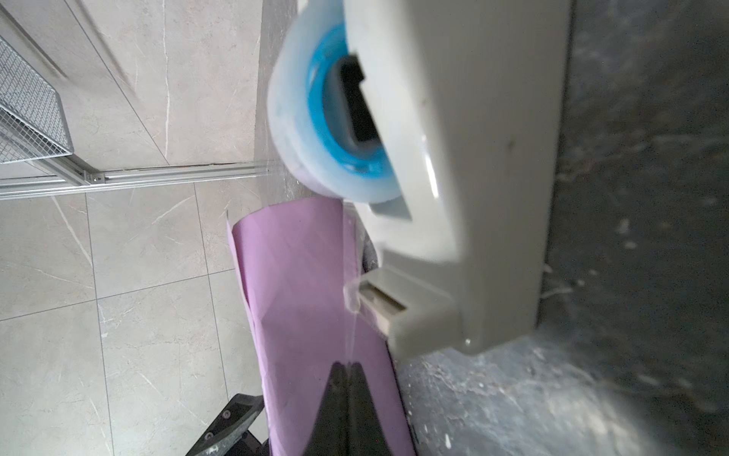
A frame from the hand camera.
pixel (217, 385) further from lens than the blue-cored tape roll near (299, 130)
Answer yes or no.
yes

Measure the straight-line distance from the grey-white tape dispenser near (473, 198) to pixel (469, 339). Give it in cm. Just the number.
3.8

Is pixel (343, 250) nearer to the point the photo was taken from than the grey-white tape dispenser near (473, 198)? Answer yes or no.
no

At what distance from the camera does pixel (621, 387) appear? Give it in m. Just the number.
0.061

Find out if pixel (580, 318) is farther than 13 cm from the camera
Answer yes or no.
no

